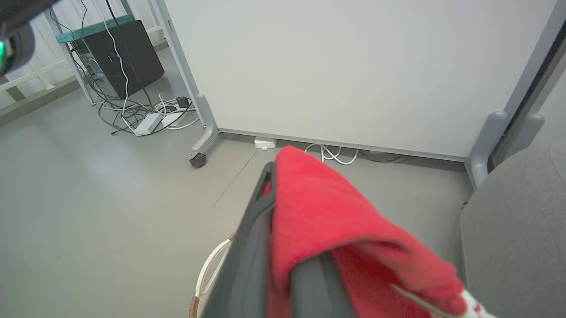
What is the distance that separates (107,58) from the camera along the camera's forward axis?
4.566 ft

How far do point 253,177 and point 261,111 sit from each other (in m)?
0.251

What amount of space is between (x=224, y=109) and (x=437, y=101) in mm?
723

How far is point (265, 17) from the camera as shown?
589 millimetres

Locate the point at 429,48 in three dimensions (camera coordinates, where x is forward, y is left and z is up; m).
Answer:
(0.499, -0.352, 0.260)

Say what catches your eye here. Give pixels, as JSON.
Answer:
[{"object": "clothing", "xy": [323, 212]}]

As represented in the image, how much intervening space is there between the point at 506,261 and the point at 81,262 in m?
1.007

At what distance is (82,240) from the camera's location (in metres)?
0.692

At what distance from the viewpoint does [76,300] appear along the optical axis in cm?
54.4

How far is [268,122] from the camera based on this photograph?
33.07 inches

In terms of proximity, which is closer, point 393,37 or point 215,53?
point 393,37

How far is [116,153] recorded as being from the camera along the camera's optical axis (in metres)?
1.068

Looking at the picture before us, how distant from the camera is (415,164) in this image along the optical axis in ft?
2.474

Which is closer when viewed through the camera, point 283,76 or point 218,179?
point 283,76

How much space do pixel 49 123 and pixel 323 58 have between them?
207.7 cm

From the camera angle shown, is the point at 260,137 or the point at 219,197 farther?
the point at 260,137

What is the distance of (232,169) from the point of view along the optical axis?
86.2 cm

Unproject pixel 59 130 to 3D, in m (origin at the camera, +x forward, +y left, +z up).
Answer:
(1.396, 1.512, 0.185)
